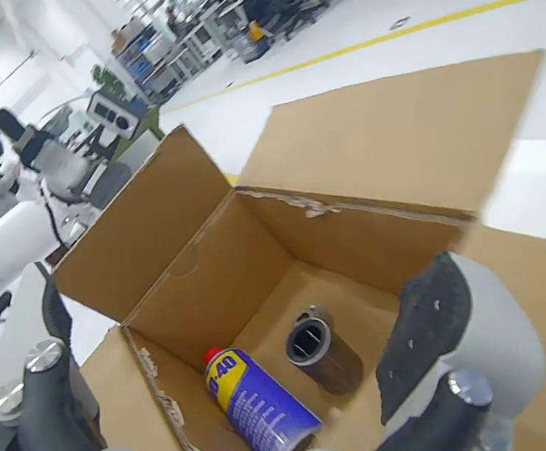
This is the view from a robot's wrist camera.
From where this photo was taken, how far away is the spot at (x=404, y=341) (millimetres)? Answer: Roughly 89 millimetres from the viewpoint.
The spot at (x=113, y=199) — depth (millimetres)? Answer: 371 millimetres from the camera.
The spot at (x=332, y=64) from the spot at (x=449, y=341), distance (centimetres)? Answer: Just about 325.5 centimetres.
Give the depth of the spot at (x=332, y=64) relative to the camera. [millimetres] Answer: Looks like 3005 millimetres.
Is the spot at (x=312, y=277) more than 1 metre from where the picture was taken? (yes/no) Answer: no
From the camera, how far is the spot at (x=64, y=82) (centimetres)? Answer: About 530.1 centimetres.
